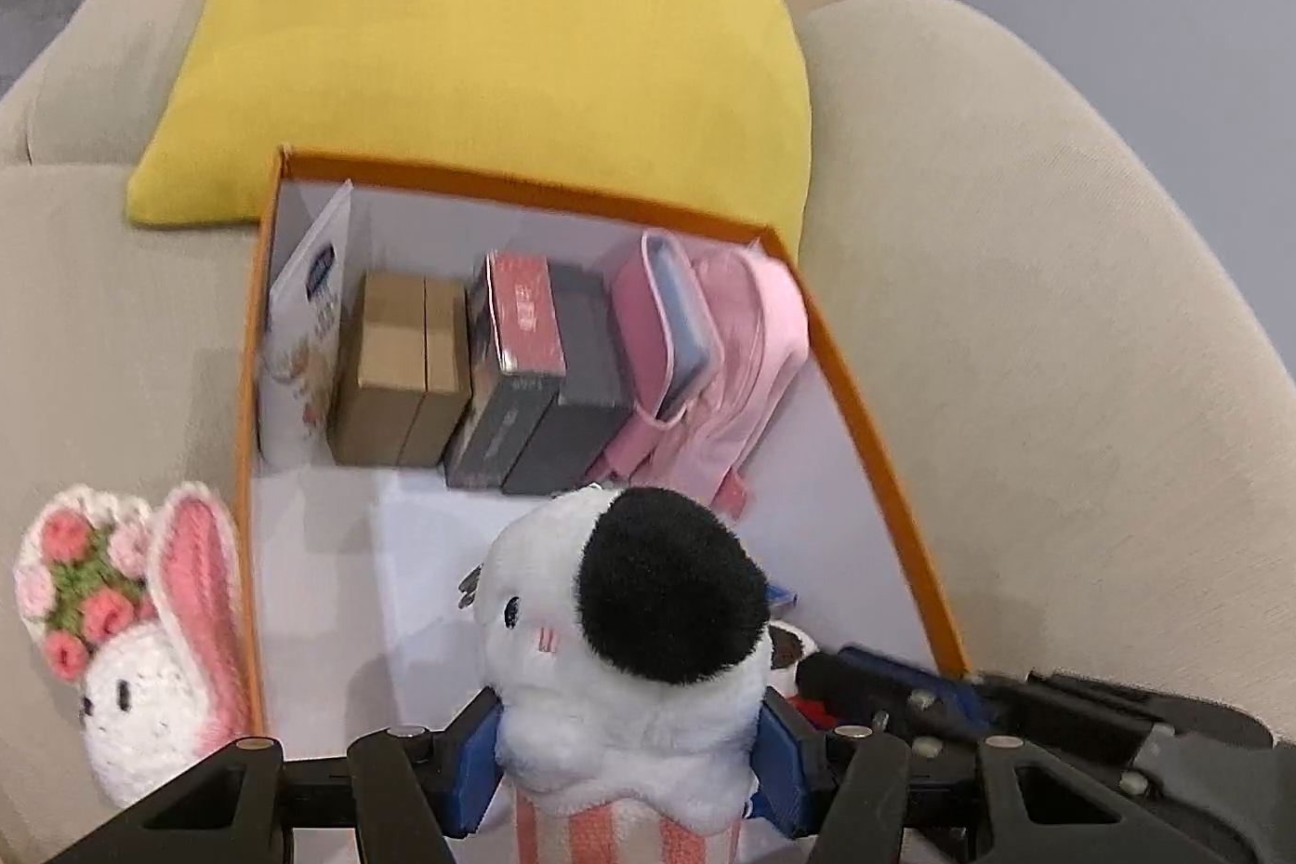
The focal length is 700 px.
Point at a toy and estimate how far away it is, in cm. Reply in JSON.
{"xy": [621, 614], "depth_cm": 11.8}
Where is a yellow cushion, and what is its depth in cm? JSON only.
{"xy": [627, 56], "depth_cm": 32.7}
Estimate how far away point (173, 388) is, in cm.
25.1
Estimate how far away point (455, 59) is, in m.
0.285
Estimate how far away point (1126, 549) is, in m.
0.301
